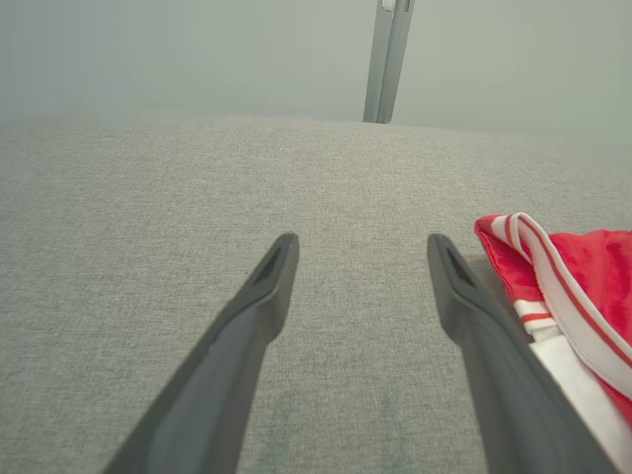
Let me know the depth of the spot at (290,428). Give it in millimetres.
147mm
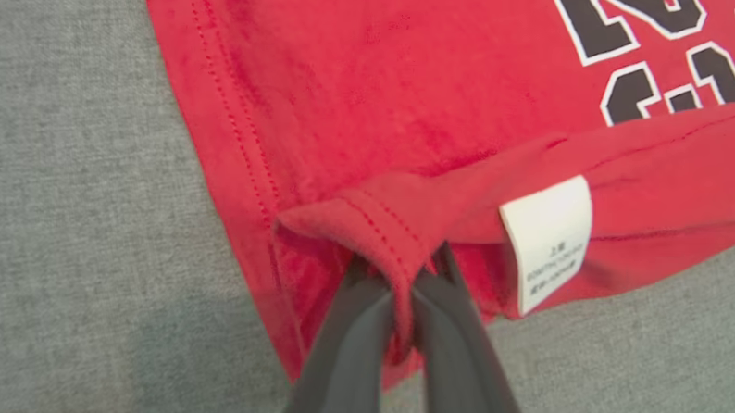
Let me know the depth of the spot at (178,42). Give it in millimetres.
133mm
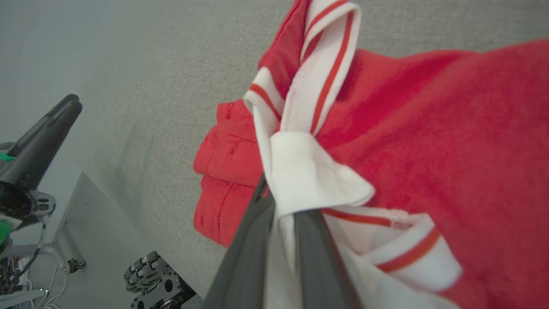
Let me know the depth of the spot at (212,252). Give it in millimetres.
175mm
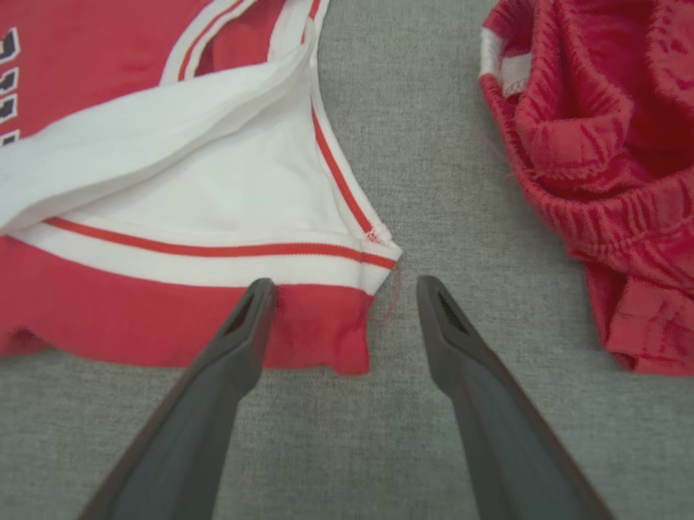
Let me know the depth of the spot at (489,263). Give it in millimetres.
132mm
